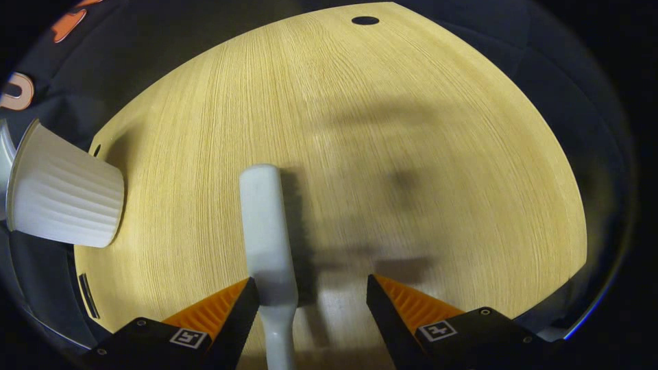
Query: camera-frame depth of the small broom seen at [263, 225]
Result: The depth is 17.1 cm.
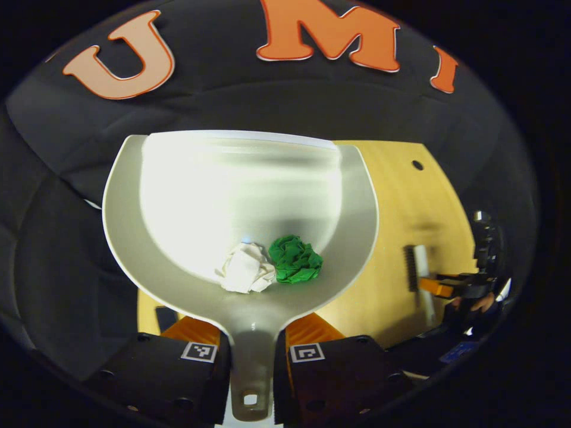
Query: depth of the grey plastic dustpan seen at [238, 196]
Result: The depth is 14.3 cm.
